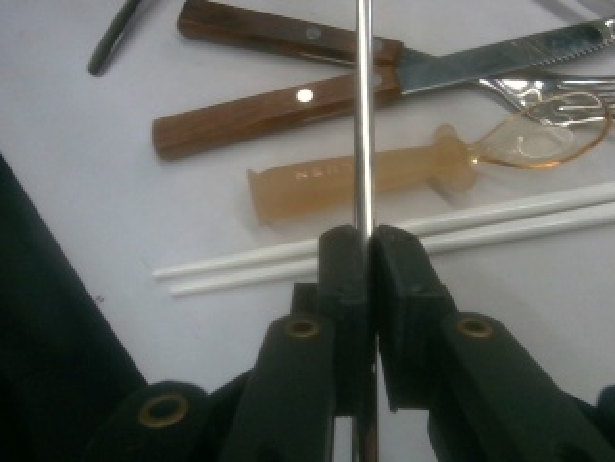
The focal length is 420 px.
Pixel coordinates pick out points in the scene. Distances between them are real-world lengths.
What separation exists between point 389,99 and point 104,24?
140 mm

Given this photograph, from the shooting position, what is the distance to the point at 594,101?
156 mm

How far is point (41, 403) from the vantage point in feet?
0.64

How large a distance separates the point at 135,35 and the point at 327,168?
12.2cm

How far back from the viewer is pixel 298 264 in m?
0.15

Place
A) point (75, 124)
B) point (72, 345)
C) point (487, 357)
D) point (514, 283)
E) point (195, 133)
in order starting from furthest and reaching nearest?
point (72, 345) → point (75, 124) → point (195, 133) → point (514, 283) → point (487, 357)

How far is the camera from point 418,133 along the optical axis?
0.537ft

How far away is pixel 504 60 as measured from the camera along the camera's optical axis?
6.37 inches

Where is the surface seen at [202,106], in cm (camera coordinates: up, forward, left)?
(5.2, 17.8, 4.4)

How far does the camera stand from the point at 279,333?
68 millimetres

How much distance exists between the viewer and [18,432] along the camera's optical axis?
187 millimetres

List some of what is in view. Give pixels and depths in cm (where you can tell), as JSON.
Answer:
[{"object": "metal chopstick", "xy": [360, 116]}, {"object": "knife", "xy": [460, 64], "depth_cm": 16.3}]

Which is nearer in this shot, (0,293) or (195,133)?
(195,133)

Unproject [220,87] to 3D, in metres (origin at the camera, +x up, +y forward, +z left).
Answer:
(0.061, 0.181, 0.037)

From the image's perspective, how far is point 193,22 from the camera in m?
0.18

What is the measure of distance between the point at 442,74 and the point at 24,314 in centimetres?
23.3

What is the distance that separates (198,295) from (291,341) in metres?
0.09

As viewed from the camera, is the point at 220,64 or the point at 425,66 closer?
the point at 425,66
